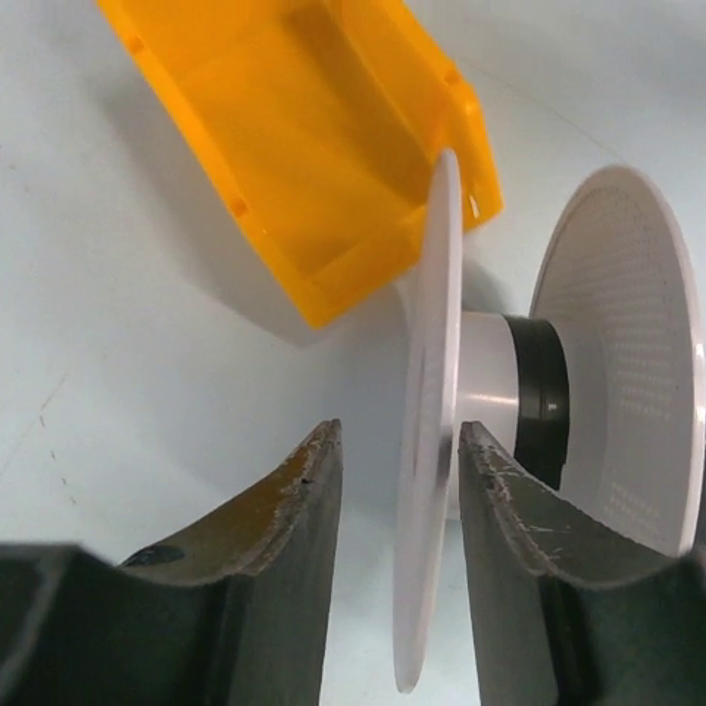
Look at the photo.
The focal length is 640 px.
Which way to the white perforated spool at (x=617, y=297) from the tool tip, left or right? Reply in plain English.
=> My answer: right.
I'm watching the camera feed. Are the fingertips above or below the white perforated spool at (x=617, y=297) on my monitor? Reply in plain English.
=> In the camera image, the fingertips are below the white perforated spool at (x=617, y=297).
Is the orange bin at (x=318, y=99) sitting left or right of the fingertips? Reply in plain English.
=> Confirmed: left.
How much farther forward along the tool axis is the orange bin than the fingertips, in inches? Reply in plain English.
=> Around 10.3 inches forward.
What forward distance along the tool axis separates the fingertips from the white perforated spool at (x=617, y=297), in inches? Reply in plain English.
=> Looks like 2.7 inches.
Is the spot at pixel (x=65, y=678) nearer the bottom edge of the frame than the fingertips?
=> Yes.
